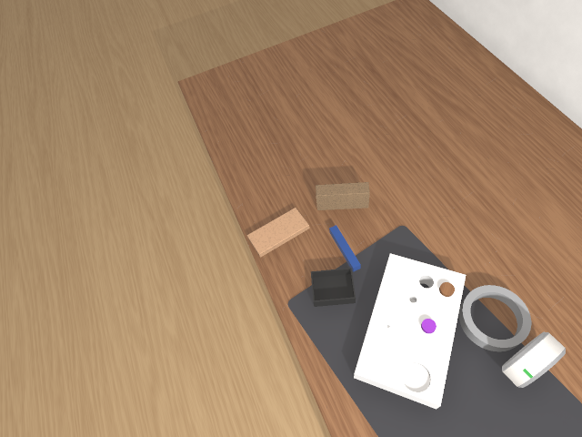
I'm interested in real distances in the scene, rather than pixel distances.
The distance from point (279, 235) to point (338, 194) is 13.4 centimeters.
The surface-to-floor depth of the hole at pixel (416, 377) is 0.6 centimeters.
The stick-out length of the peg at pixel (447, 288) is 0.7 centimeters.
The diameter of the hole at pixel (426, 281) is 2.3 centimeters.
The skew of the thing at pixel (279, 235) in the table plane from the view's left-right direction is 31 degrees.
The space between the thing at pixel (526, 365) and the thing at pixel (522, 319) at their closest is 0.7 centimeters.
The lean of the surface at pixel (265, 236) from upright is 90 degrees.
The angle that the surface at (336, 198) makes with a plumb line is 2 degrees.
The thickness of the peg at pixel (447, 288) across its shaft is 2.2 centimeters.
